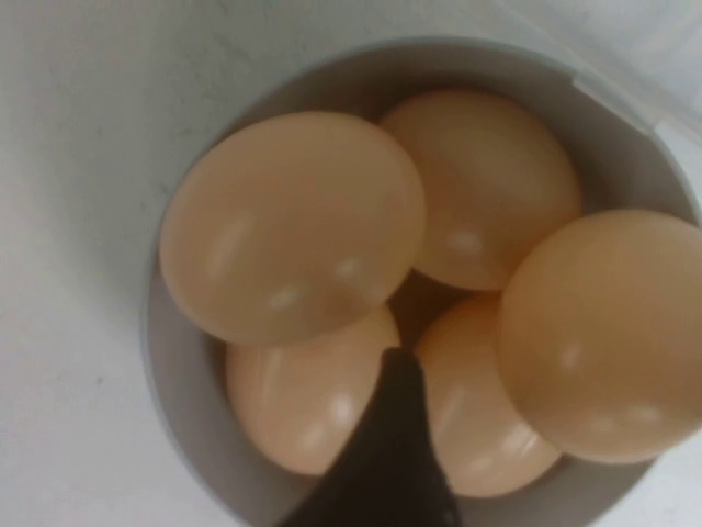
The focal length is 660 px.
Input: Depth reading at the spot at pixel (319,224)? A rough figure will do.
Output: approx. 0.12 meters
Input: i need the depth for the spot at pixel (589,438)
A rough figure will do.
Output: approx. 0.12 meters
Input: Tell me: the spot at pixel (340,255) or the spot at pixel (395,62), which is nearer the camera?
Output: the spot at pixel (340,255)
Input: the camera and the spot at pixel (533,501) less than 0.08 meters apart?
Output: nope
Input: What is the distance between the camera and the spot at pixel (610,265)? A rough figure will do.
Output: approx. 0.12 meters
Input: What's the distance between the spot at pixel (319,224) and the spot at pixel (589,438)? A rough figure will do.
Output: approx. 0.06 meters
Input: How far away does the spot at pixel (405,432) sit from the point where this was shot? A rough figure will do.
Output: approx. 0.08 meters
